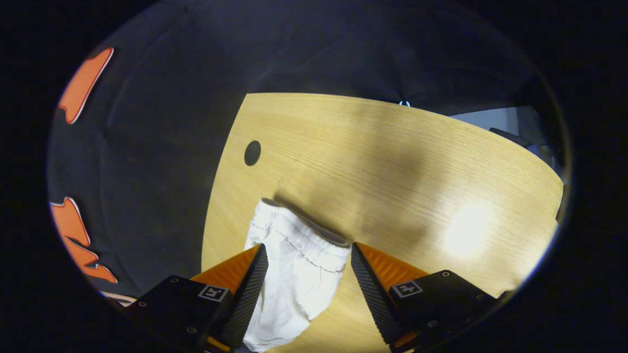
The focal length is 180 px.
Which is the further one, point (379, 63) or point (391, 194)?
point (379, 63)

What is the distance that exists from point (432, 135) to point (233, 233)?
0.401m

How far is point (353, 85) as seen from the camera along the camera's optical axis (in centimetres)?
48.3

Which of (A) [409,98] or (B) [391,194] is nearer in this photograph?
(B) [391,194]

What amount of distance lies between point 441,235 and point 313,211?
16.4 centimetres

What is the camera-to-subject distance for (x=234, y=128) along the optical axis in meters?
0.400

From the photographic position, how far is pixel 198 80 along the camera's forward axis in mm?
267

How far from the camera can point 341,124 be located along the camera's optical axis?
0.751 ft

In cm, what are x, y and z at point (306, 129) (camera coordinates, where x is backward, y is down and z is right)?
(-26.1, -8.1, -1.1)

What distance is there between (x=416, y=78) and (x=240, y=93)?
2.012ft

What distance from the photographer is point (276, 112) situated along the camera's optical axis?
12.25 inches

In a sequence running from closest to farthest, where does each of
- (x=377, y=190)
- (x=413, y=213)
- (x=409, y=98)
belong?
1. (x=413, y=213)
2. (x=377, y=190)
3. (x=409, y=98)

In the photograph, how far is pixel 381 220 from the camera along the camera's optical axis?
0.179 m

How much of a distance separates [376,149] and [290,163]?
0.436ft

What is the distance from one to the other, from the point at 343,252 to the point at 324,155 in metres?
0.142

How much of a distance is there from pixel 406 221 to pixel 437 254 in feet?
0.195

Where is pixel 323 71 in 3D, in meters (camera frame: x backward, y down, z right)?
(-0.414, -0.337, 0.032)

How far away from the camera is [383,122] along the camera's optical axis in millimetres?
195

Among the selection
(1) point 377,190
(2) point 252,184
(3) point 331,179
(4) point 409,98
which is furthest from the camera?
(4) point 409,98

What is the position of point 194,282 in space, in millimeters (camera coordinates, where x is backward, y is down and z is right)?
(-62, 67, -64)

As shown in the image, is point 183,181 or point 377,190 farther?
point 183,181

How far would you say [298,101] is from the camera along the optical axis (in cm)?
28.4

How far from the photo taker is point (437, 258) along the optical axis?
133 mm
